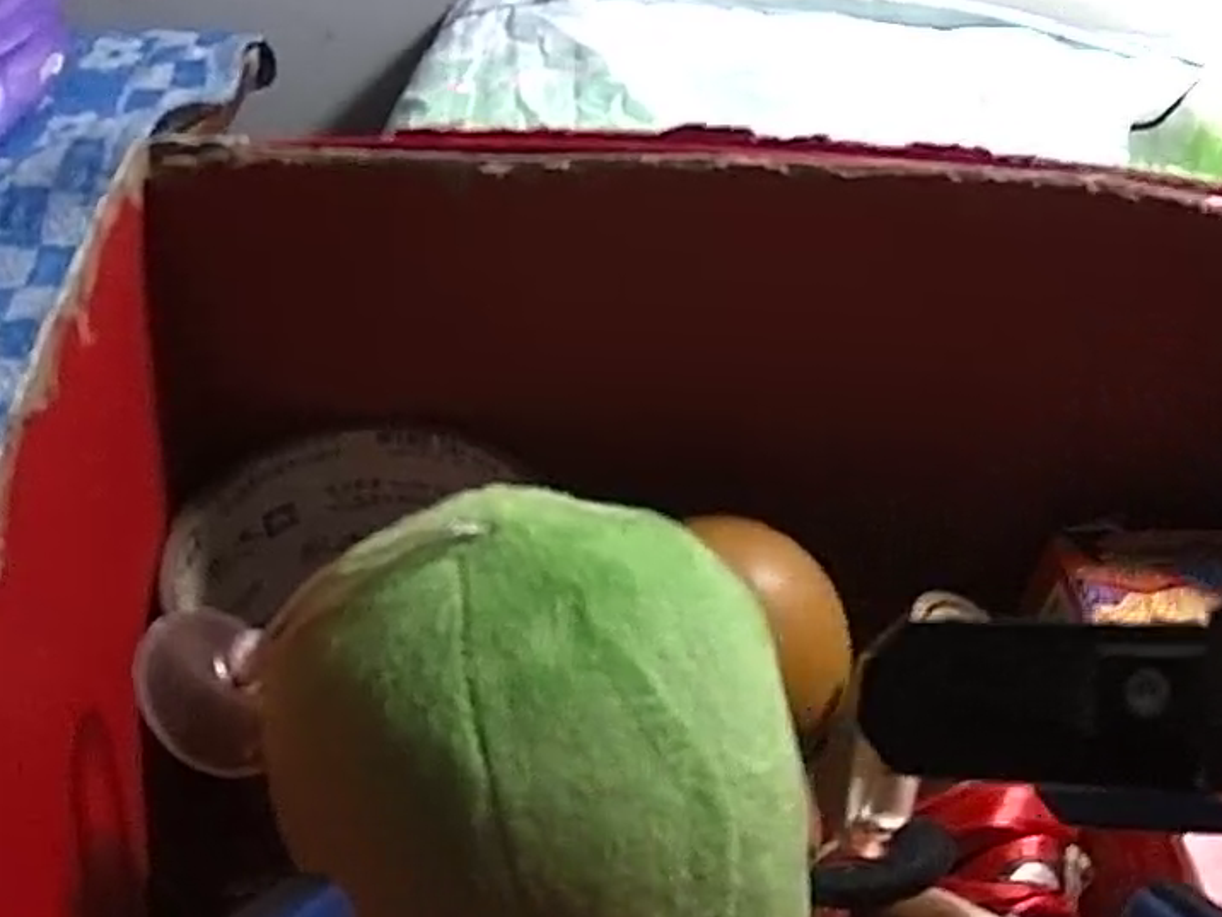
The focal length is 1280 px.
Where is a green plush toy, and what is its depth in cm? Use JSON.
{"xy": [528, 716], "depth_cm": 15.5}
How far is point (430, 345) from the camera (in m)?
0.25
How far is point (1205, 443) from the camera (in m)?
0.30
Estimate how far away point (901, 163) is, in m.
0.24
